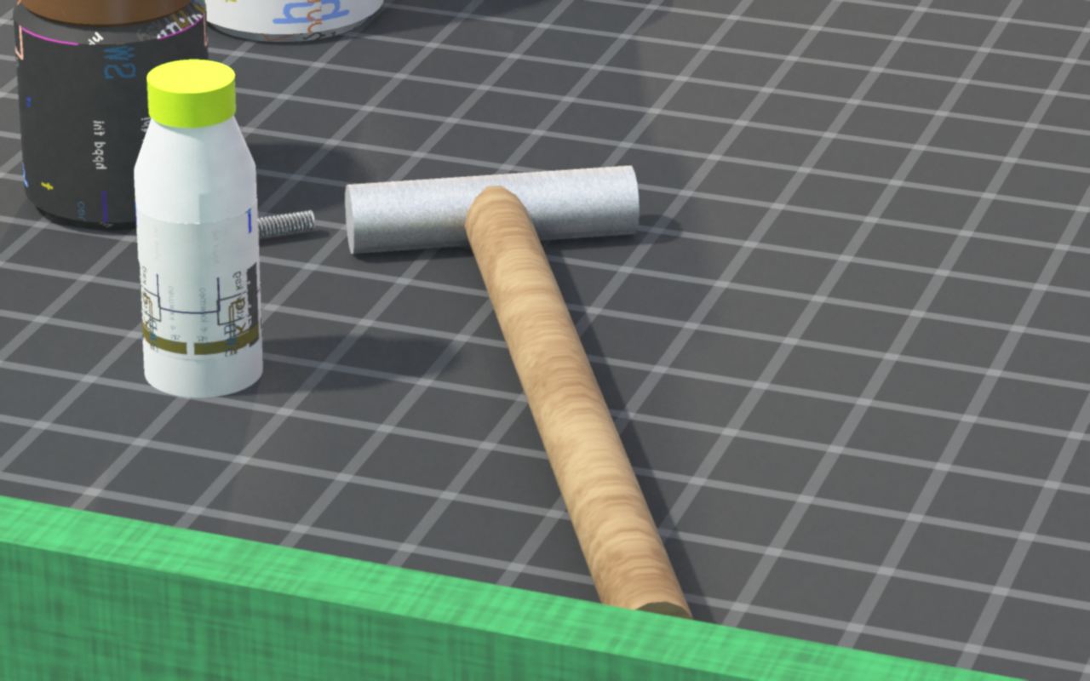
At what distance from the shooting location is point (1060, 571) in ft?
3.932

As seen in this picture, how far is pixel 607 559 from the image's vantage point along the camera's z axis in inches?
45.71

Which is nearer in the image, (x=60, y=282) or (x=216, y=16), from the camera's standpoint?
(x=60, y=282)

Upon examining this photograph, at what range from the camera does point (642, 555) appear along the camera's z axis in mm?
1156

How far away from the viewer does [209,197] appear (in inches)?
50.19

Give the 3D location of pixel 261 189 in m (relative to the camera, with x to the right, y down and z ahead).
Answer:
(-0.113, -0.060, 1.470)

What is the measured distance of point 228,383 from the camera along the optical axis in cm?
130.9

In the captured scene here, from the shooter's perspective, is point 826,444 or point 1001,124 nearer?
point 826,444

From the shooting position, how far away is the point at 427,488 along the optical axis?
49.14 inches

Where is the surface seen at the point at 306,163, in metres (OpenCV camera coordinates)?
(-0.096, -0.072, 1.494)

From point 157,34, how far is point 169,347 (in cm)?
15.5

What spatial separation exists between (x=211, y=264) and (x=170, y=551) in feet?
1.397

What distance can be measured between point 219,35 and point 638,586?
1.806 feet

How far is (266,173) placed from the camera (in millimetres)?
1485

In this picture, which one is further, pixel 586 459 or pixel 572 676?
pixel 586 459

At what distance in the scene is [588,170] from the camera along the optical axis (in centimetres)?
142.2

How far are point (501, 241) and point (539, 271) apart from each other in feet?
0.100
